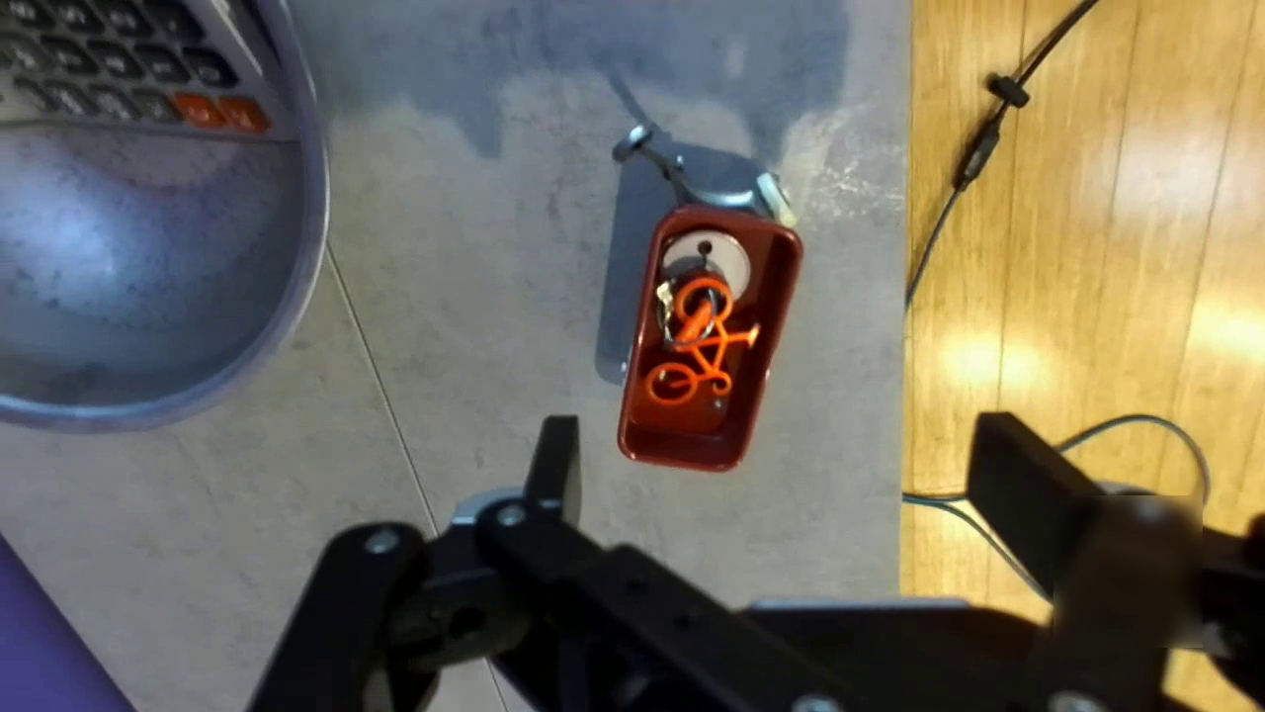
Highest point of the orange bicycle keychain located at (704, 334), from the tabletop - 0.041 m.
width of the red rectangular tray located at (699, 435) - 0.049 m.
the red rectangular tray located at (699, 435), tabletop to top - 0.039 m.
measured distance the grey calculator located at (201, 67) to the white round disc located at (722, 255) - 0.168 m.
